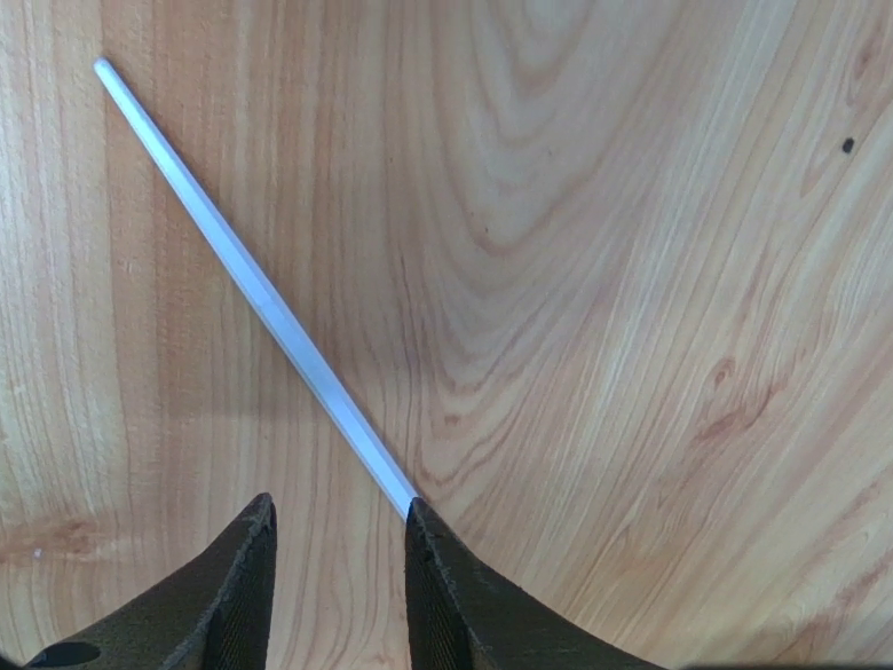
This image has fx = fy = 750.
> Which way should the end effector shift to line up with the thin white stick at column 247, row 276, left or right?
left
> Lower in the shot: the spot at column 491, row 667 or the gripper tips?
the spot at column 491, row 667
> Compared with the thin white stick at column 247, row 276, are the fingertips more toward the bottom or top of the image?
bottom
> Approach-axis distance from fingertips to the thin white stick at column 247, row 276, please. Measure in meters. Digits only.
0.029
